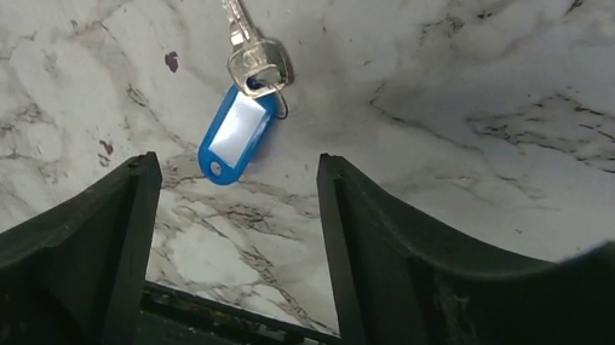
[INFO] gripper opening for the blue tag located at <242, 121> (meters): 0.022
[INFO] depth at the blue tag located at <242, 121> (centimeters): 19.1
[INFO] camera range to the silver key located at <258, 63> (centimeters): 18.2
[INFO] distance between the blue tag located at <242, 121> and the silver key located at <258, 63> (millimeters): 25
